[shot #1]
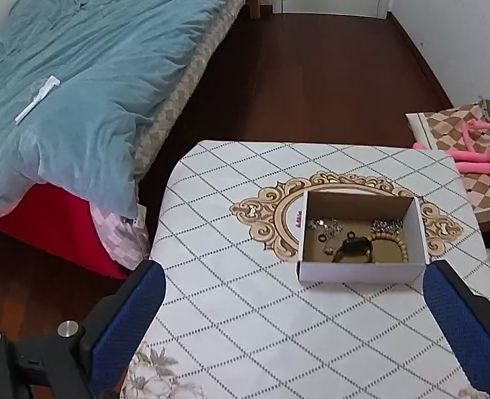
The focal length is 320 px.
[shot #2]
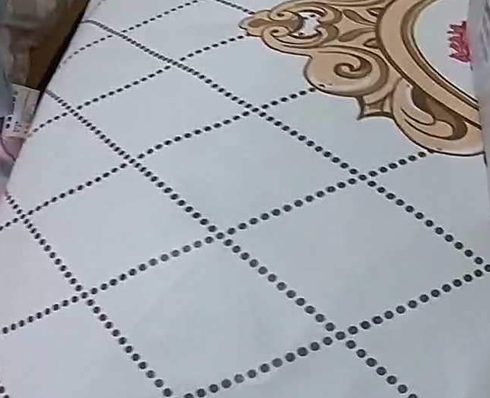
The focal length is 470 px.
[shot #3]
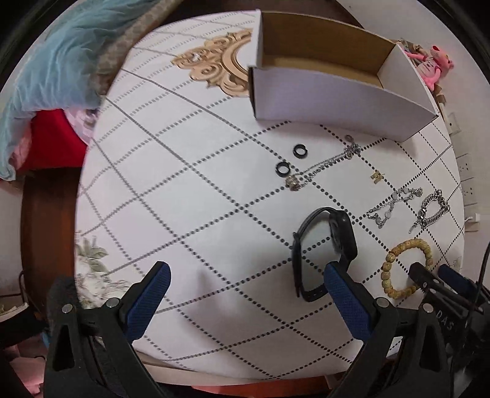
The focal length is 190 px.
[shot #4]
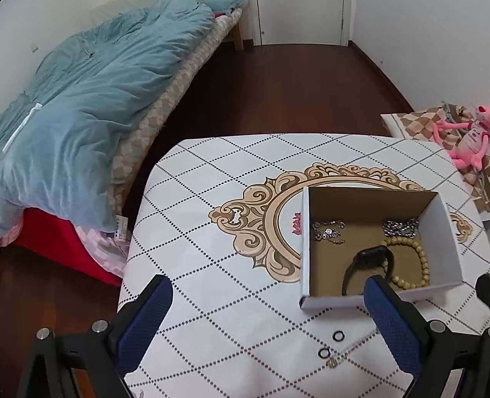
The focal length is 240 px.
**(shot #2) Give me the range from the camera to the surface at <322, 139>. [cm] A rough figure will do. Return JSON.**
{"estimate_cm": 20}

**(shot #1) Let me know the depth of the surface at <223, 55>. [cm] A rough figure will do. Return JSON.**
{"estimate_cm": 176}

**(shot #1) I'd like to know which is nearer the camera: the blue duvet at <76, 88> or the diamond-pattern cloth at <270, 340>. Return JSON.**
{"estimate": "diamond-pattern cloth"}

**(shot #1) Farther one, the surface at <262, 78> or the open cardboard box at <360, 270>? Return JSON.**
{"estimate": "surface at <262, 78>"}

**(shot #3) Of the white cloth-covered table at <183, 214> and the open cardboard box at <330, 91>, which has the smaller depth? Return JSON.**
{"estimate": "open cardboard box"}

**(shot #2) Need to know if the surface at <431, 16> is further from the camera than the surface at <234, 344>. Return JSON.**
{"estimate": true}

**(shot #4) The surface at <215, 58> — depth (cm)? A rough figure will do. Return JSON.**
{"estimate_cm": 181}

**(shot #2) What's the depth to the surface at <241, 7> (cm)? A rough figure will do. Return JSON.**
{"estimate_cm": 27}

